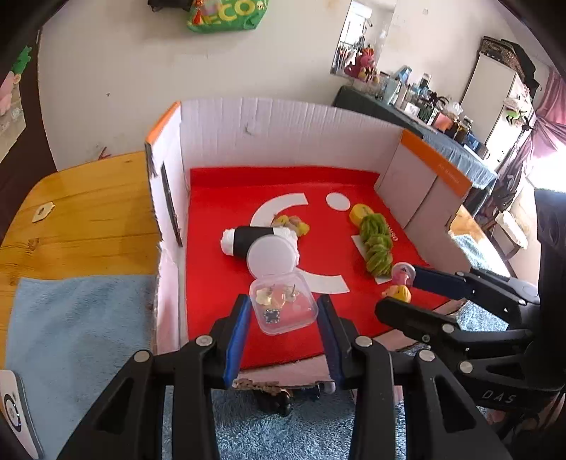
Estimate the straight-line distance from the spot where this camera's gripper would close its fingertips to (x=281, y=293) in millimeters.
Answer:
12

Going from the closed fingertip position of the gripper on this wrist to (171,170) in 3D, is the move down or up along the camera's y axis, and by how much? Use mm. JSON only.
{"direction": "up", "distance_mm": 95}

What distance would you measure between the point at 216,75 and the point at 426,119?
121.1 cm

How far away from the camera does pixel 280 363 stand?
13.4cm

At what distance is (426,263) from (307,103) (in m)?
0.231

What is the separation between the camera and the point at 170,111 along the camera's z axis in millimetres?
131

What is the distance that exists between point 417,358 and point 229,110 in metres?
0.241

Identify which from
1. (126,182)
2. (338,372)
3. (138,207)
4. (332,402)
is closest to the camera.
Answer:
(338,372)

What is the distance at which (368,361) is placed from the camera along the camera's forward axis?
0.066 meters

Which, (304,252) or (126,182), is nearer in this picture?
(304,252)

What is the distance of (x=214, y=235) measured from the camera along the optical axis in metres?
0.201

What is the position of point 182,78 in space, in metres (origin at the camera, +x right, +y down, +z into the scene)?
(-0.508, -0.839, 0.761)

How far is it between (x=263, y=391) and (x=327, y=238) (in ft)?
0.525

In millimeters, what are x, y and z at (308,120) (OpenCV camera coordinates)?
(28, -141, 215)

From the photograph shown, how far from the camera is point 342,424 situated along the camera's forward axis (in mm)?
114

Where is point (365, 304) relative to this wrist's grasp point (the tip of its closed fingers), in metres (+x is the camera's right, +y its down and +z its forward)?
(0.072, 0.018, 0.047)

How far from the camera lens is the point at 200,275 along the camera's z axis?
17.1 centimetres

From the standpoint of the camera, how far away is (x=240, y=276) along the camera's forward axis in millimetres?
178

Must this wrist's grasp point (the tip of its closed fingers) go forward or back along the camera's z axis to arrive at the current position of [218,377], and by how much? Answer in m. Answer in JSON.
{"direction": "back", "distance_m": 0.067}

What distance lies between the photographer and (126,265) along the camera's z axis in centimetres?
16.8

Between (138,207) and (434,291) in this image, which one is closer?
(434,291)

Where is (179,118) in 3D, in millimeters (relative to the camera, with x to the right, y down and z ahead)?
(-98, -120, 161)

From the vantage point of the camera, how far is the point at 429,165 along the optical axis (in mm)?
206

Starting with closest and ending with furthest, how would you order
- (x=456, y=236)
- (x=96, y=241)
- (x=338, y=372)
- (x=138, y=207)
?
1. (x=338, y=372)
2. (x=96, y=241)
3. (x=138, y=207)
4. (x=456, y=236)

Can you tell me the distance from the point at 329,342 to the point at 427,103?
1.471m

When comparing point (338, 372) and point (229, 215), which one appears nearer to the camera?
point (338, 372)

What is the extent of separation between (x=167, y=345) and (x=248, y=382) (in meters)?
0.051
